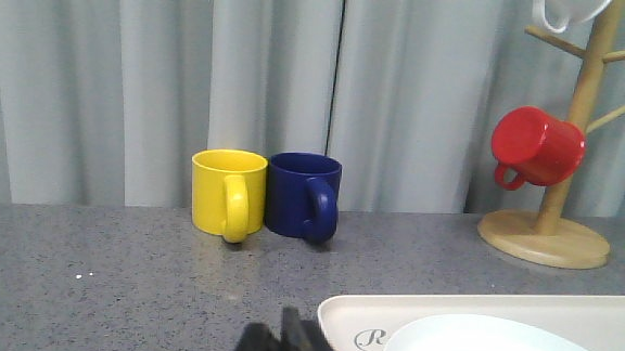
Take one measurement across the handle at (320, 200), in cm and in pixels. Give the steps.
True size ≈ 7.1 cm
Edges: (320, 178), (320, 242)
Size in pixels = 242 - 178 = 64 px
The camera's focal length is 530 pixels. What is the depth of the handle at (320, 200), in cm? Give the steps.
Depth = focal length × true size / size in pixels = 530 × 7.1 / 64 = 58.8 cm
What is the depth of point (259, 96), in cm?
65.0
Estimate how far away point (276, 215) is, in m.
0.630
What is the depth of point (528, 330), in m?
0.442
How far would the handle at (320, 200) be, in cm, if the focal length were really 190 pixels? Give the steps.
Depth = focal length × true size / size in pixels = 190 × 7.1 / 64 = 21.1 cm
